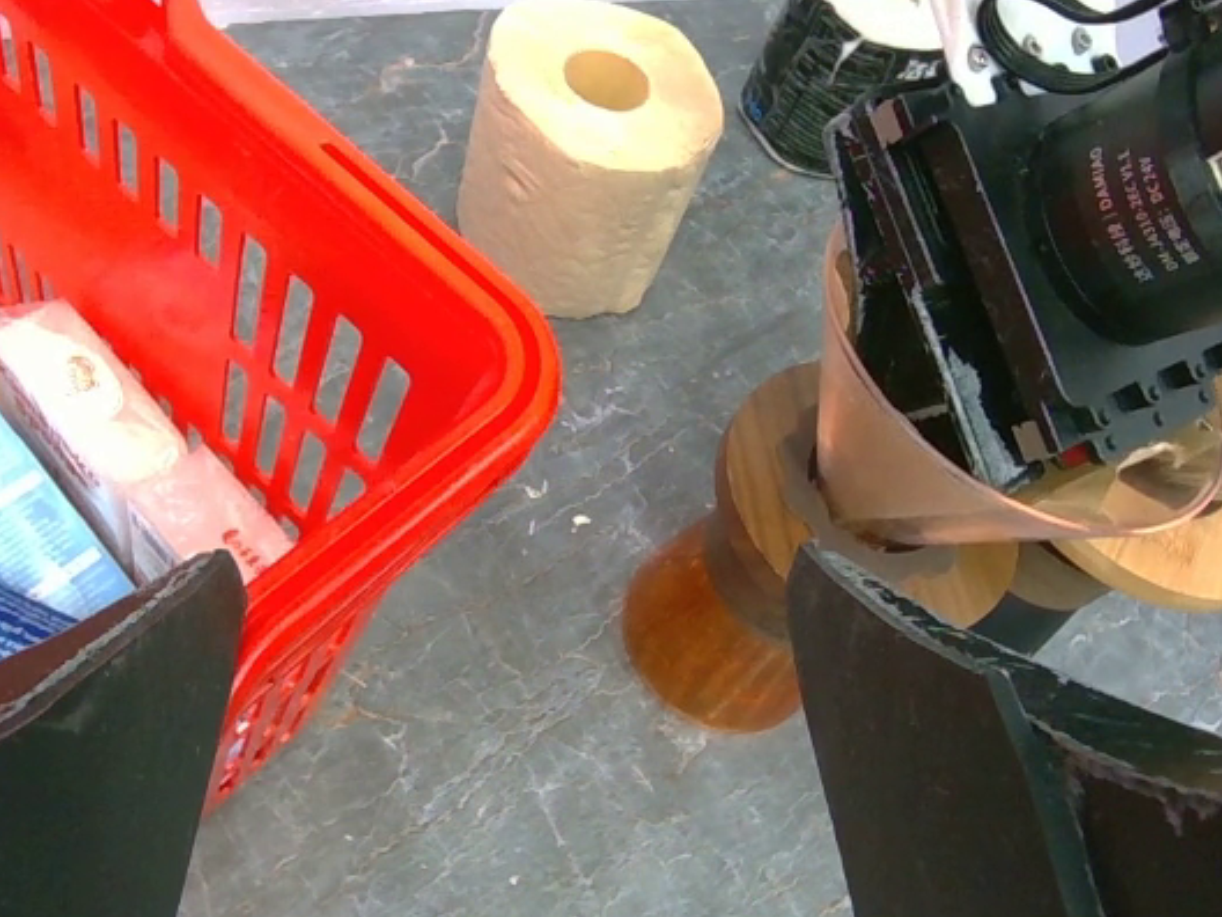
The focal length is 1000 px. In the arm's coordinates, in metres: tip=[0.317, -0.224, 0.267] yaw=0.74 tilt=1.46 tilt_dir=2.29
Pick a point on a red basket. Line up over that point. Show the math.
Red basket: pixel (17, 98)
Where the gripper would land: (382, 889)
Error right in the image: about -0.126 m
Error up in the image: about 0.163 m
Image right, in the arm's axes = (cos(yaw), sin(yaw)) = (cos(0.74), sin(0.74)) = (0.738, 0.674)
Image up, in the arm's axes = (-sin(yaw), cos(yaw)) = (-0.674, 0.738)
Move = error right * image right + error up * image up = -0.126 * (0.738, 0.674) + 0.163 * (-0.674, 0.738) = (-0.203, 0.035) m
New position = tip + move = (0.317, -0.224) + (-0.203, 0.035) = (0.114, -0.189) m
Length of the move = sqrt((-0.203)^2 + 0.035^2) = 0.206 m
Lined up to begin with (within 0.02 m)? 0.206 >= 0.02, so no
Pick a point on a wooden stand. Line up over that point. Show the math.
Wooden stand: pixel (704, 635)
Where the gripper would land: (382, 889)
Error right in the image: about 0.111 m
Error up in the image: about 0.084 m
Image right, in the arm's axes = (cos(yaw), sin(yaw)) = (cos(0.74), sin(0.74)) = (0.738, 0.674)
Image up, in the arm's axes = (-sin(yaw), cos(yaw)) = (-0.674, 0.738)
Move = error right * image right + error up * image up = 0.111 * (0.738, 0.674) + 0.084 * (-0.674, 0.738) = (0.025, 0.137) m
New position = tip + move = (0.317, -0.224) + (0.025, 0.137) = (0.342, -0.087) m
Length of the move = sqrt(0.025^2 + 0.137^2) = 0.139 m
Lined up to begin with (within 0.02 m)? 0.139 >= 0.02, so no
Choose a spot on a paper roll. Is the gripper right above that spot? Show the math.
Paper roll: pixel (595, 126)
Where the gripper would land: (382, 889)
Error right in the image: about 0.061 m
Error up in the image: about 0.288 m
Image right, in the arm's axes = (cos(yaw), sin(yaw)) = (cos(0.74), sin(0.74)) = (0.738, 0.674)
Image up, in the arm's axes = (-sin(yaw), cos(yaw)) = (-0.674, 0.738)
Move = error right * image right + error up * image up = 0.061 * (0.738, 0.674) + 0.288 * (-0.674, 0.738) = (-0.149, 0.254) m
New position = tip + move = (0.317, -0.224) + (-0.149, 0.254) = (0.168, 0.030) m
Length of the move = sqrt((-0.149)^2 + 0.254^2) = 0.294 m
Lined up (within 0.02 m)? 0.294 >= 0.02, so no
